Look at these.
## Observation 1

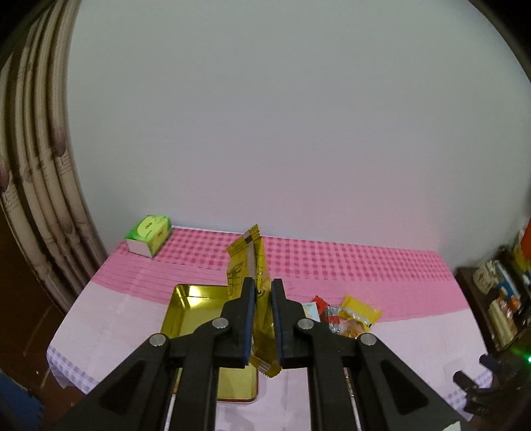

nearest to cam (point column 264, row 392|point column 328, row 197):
Point column 264, row 392
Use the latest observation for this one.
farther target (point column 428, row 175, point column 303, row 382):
Point column 428, row 175
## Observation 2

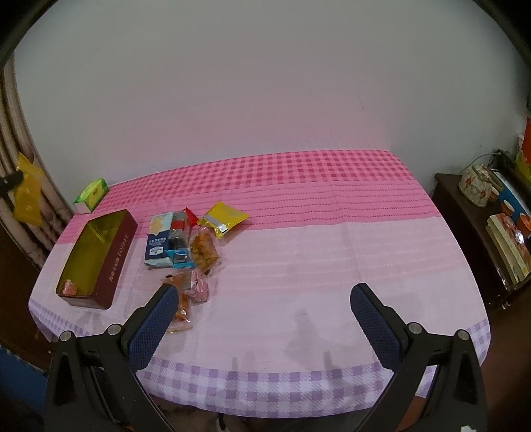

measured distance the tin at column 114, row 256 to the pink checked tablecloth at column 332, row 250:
41.9 cm
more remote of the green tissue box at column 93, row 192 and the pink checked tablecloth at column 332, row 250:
The green tissue box
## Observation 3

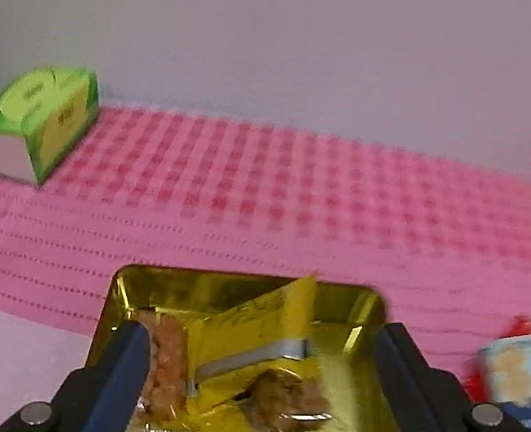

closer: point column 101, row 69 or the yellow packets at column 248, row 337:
The yellow packets at column 248, row 337
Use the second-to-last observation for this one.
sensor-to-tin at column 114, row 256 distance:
33.4 cm
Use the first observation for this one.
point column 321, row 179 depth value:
52.9 cm
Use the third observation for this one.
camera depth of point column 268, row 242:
36.2 cm
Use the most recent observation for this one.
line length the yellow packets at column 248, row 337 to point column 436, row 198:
27.8 cm
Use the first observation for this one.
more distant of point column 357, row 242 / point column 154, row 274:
Point column 357, row 242
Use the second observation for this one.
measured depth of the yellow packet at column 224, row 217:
37.5 cm
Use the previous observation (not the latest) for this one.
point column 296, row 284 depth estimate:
28.8 cm
